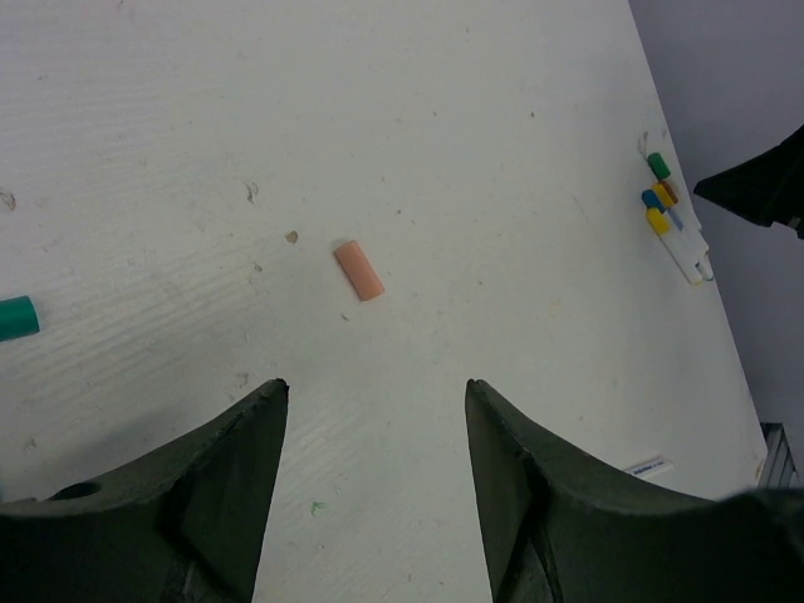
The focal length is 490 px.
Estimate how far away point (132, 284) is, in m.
0.186
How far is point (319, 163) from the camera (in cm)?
25.0
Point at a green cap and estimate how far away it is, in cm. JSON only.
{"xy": [18, 314], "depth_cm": 15.5}
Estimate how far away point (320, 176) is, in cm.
24.9
